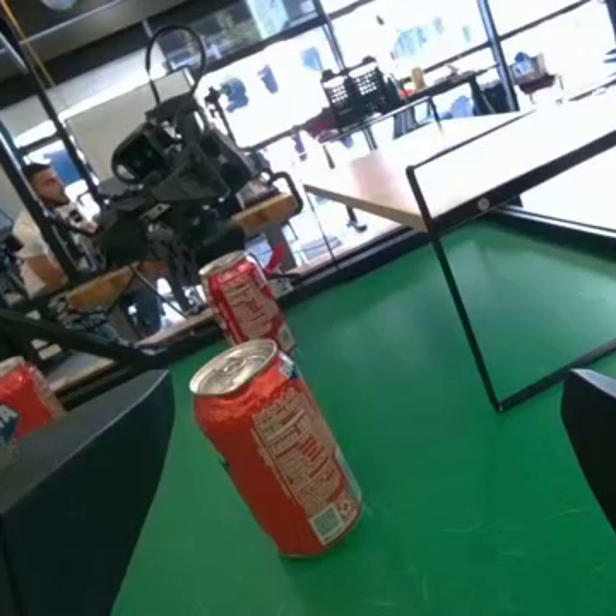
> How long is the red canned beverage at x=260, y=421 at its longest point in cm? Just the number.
13.2
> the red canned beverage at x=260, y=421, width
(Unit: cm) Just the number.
6.2
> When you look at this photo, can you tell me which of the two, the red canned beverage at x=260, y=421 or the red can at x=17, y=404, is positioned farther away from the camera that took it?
red can
